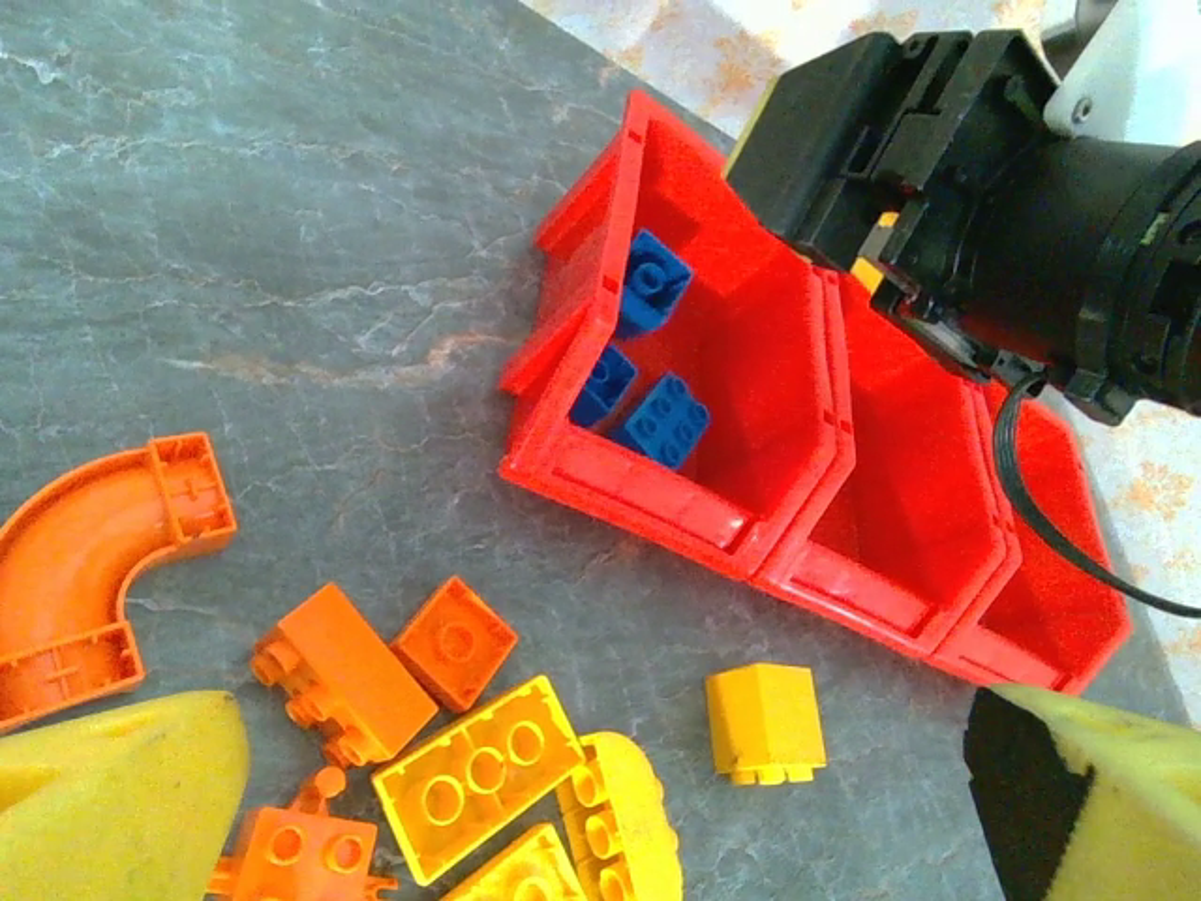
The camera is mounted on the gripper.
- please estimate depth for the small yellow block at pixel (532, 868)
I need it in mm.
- About 227 millimetres from the camera.
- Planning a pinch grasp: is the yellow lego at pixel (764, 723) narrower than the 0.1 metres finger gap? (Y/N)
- Y
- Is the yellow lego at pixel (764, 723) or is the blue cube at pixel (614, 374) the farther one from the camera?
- Looks like the blue cube.
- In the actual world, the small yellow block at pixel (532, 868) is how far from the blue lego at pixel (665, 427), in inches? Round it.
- That's roughly 7 inches.
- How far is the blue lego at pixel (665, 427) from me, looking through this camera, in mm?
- I'd say 329 millimetres.
